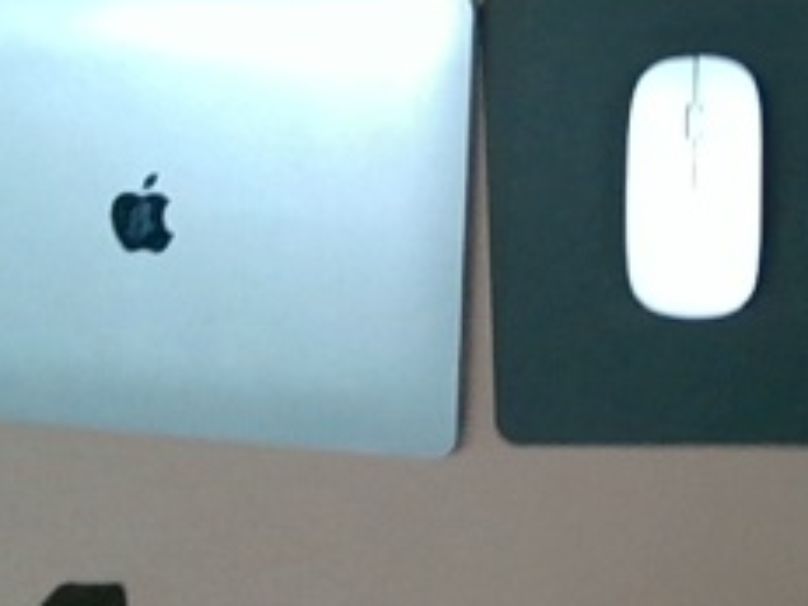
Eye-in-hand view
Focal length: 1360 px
**The white mouse located at (x=697, y=120) or the silver laptop located at (x=138, y=201): which is more compact in the real world?
[A] the white mouse
[B] the silver laptop**
A

**Determine if the silver laptop located at (x=138, y=201) sits right or left of the white mouse located at (x=697, y=120) in the picture.
[A] left
[B] right**
A

